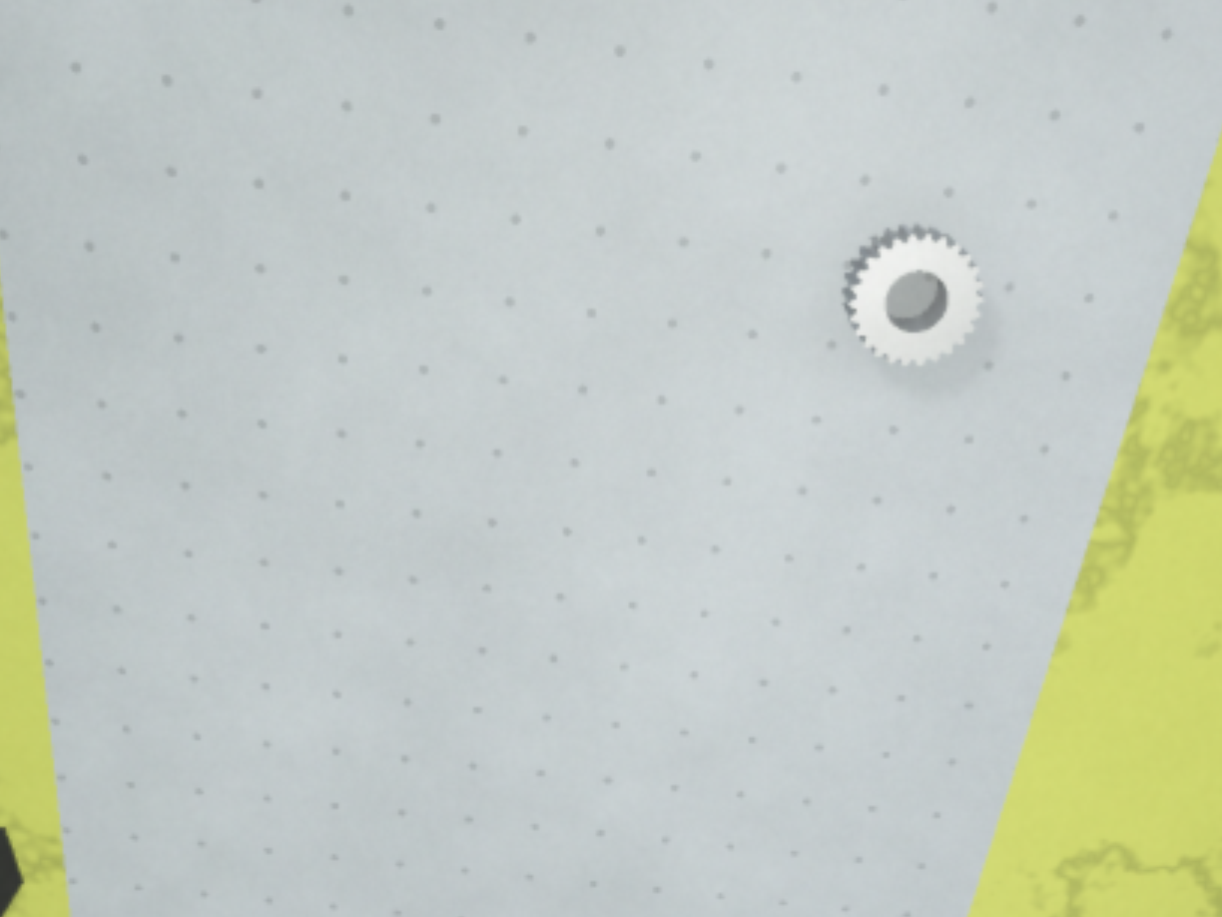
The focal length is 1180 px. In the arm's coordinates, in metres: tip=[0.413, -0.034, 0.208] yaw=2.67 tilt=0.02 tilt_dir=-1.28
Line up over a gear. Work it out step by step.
Gear: at (935, 319)
Spot straight below the gripper: (663, 330)
Offset right in the picture ≈ 0.051 m
Offset up in the picture ≈ 0.004 m
Picture right, in the arm's axes = (cos(yaw), sin(yaw)) = (cos(2.67), sin(2.67)) = (-0.891, 0.454)
Picture up, in the arm's axes = (-sin(yaw), cos(yaw)) = (-0.454, -0.891)
Move = offset right · picture right + offset up · picture up = 0.051 · (-0.891, 0.454) + 0.004 · (-0.454, -0.891) = (-0.047, 0.020) m
Target = tip + move = (0.413, -0.034) + (-0.047, 0.020) = (0.366, -0.014) m
Distance to move = √((-0.047)² + 0.020²) = 0.051 m
Lined up before the move (within 0.02 m)? 0.051 ≥ 0.02, so no
